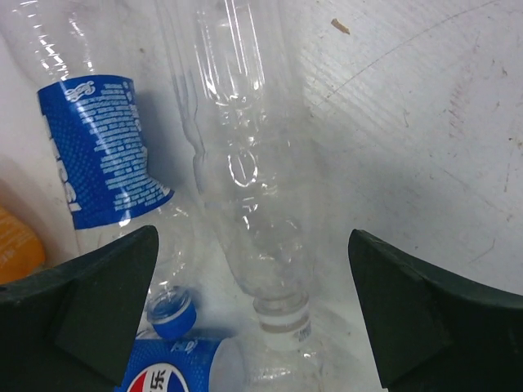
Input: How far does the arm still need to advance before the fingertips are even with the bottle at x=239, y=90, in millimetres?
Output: approx. 95 millimetres
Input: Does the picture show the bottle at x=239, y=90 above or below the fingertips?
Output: above
